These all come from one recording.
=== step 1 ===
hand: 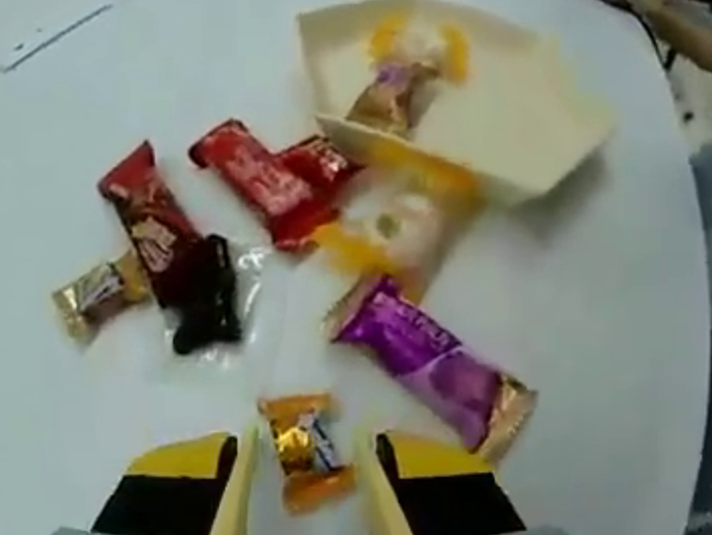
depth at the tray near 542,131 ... 25.8 centimetres.
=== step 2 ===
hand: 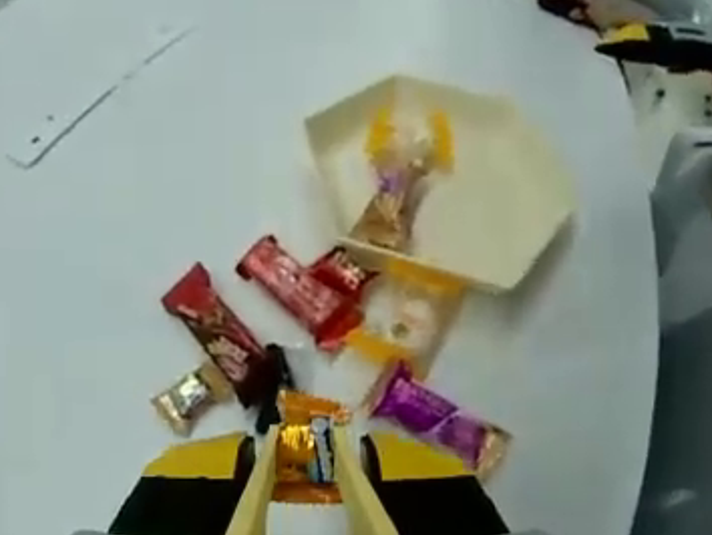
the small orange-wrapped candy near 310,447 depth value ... 12.2 centimetres.
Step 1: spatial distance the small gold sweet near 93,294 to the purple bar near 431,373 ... 14.1 centimetres.
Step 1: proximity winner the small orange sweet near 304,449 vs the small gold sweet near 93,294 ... The small orange sweet.
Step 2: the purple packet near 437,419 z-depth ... 22.2 centimetres.
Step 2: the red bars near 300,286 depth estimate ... 26.1 centimetres.
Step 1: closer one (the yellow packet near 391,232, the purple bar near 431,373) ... The purple bar.
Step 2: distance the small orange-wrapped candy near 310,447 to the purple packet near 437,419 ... 12.0 centimetres.
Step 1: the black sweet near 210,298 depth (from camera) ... 16.4 centimetres.
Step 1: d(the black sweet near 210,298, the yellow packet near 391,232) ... 7.9 centimetres.
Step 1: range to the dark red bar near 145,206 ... 17.3 centimetres.
